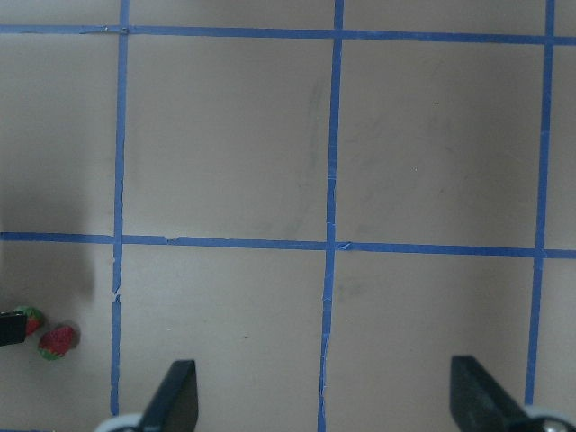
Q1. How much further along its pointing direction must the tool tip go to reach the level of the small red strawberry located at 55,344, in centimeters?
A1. about 28.7 cm

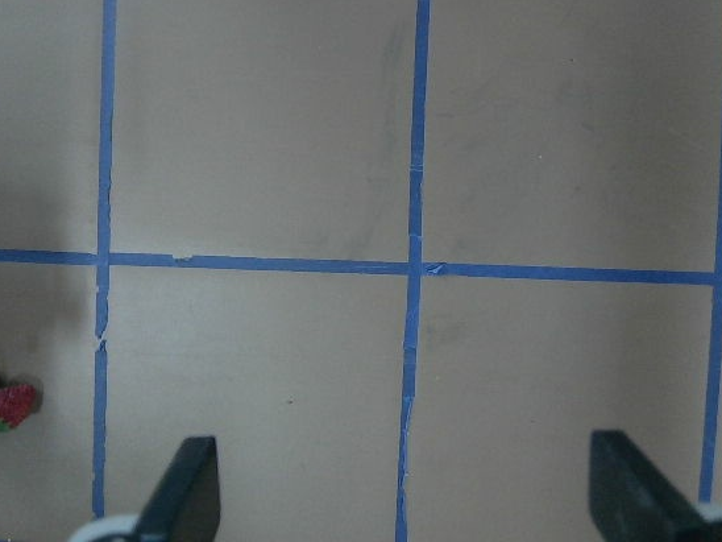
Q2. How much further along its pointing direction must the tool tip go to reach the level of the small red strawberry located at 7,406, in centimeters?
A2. about 28.8 cm

